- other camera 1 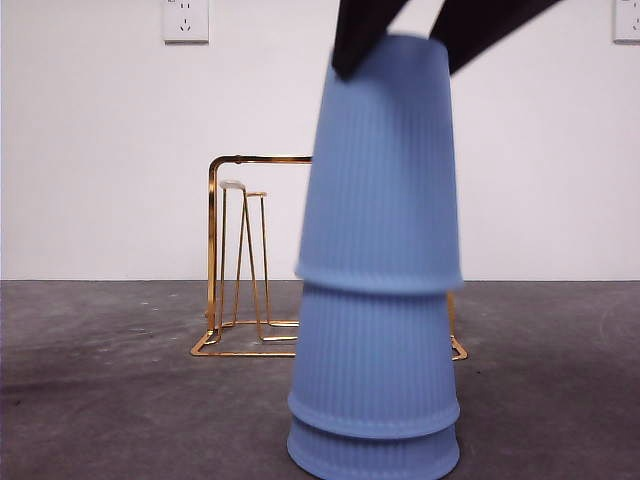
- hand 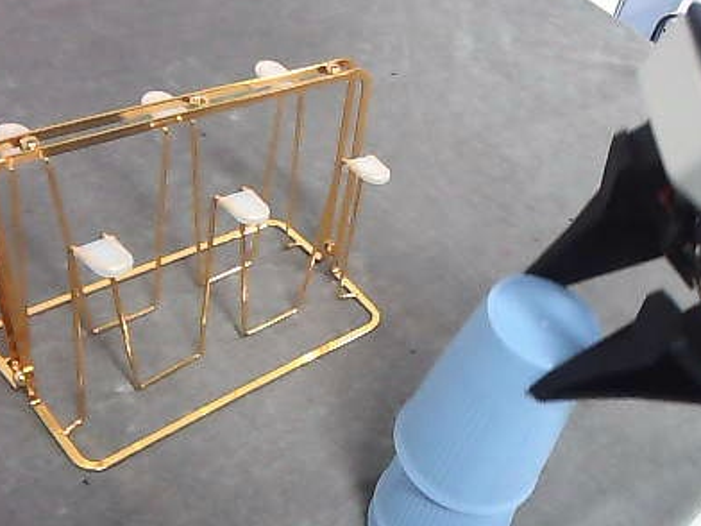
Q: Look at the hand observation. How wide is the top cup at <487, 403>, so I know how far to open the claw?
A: Approx. 6.6 centimetres.
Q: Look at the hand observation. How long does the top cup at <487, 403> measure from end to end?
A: Approx. 12.7 centimetres.
